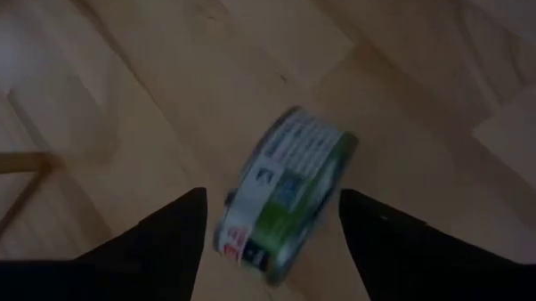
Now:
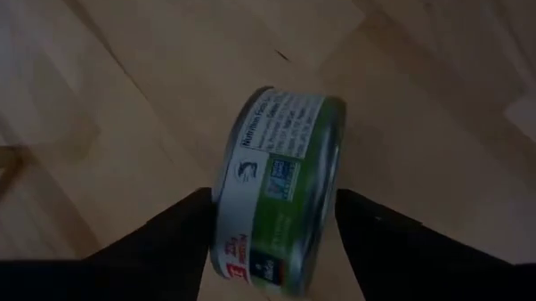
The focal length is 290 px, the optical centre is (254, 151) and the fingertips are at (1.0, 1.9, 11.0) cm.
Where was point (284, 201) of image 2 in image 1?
[287, 209]
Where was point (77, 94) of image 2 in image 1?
[102, 109]
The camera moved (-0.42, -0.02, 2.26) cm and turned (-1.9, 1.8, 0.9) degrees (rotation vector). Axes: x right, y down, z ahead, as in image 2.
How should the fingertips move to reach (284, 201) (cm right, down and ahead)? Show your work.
Match in image 1: (287, 209)
Lens distortion: small
Corrected for the turn = (287, 209) rotated by (1.9, -1.8, -0.9) degrees = (278, 198)
Disparity in x = 278 - 284 = -6 px, too small to triangulate
Estimated depth ≈ 8.4 cm
Right of the camera = (x - centre x) × depth / focal length = (284 - 254) × 8.4 / 290 = 0.9 cm
Down from the camera = (y - centre y) × depth / focal length = (201 - 151) × 8.4 / 290 = 1.4 cm
Offset = (right, down, depth) - fingertips = (0.9, 1.4, 8.4) - (1.0, 1.9, 11.0) = (-0.1, -0.5, -2.6) cm
Would closing now pinch that exact spot? maybe
